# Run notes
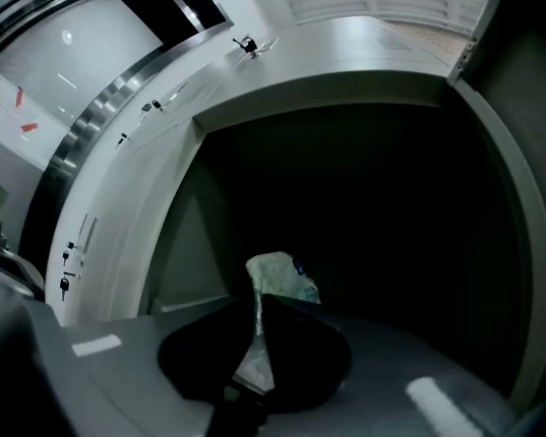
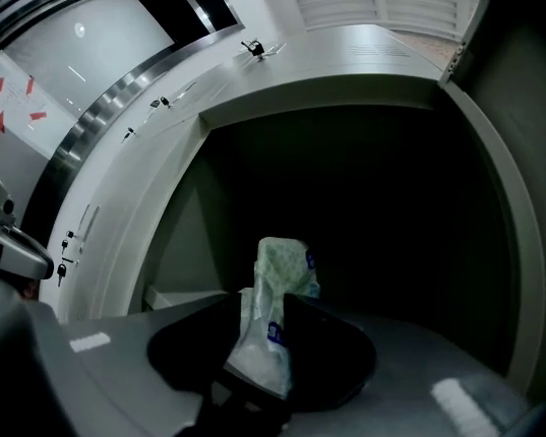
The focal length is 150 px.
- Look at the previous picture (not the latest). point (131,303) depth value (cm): 9.6
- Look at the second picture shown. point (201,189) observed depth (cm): 21.0
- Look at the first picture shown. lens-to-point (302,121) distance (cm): 13.0
